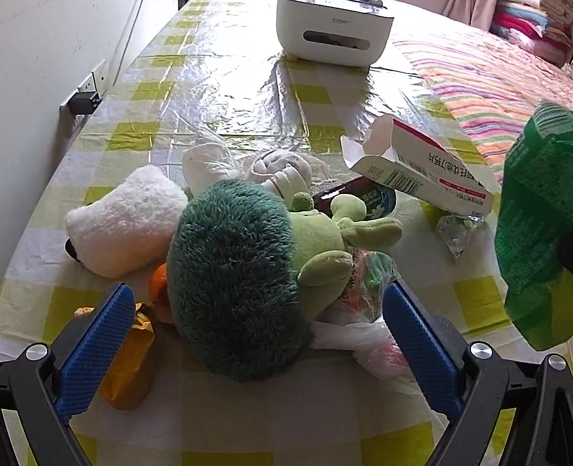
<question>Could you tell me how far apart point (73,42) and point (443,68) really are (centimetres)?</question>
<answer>Straight line: 87.8cm.</answer>
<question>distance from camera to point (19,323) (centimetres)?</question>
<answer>Close to 17.5cm.</answer>
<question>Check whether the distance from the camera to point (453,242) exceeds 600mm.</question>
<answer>no</answer>
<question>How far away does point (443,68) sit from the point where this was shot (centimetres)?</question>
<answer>Somewhere near 60.9cm.</answer>
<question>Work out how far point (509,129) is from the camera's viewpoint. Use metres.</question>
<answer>It's roughly 0.466m from the lens.</answer>
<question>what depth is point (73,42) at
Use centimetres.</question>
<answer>49.4cm, roughly.</answer>
